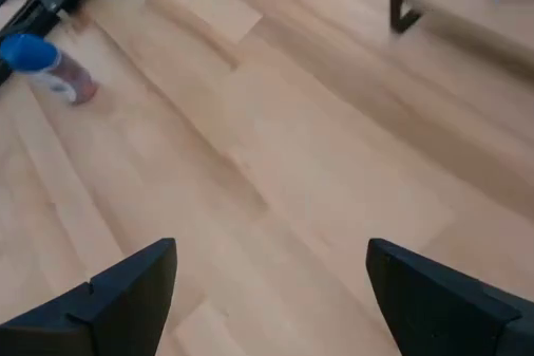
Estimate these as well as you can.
[request] Set the gripper width for the blue-lidded bottle: how wide is it?
[reply] roughly 43 mm
[request] Tell me how far into the scene the blue-lidded bottle sits, measured from the camera.
[reply] Looks like 368 mm.
